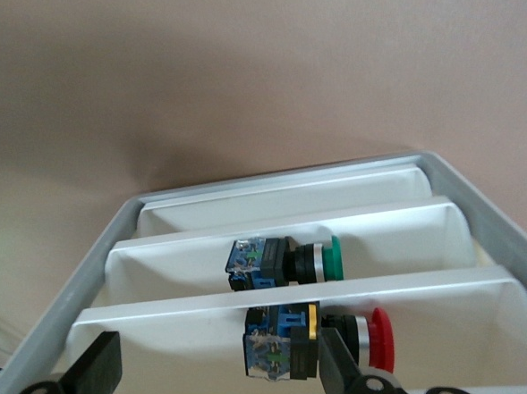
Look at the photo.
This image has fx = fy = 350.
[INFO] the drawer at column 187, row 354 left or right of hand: left
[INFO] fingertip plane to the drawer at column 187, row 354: 0.05 metres
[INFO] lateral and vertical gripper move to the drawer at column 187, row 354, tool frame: left by 0.03 metres; down by 0.03 metres
